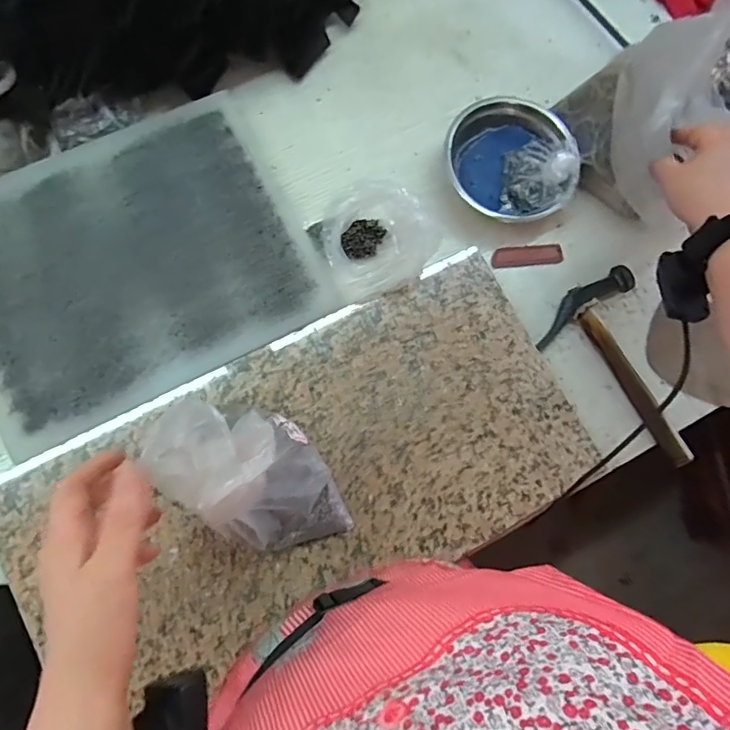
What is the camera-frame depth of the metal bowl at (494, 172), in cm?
61.0
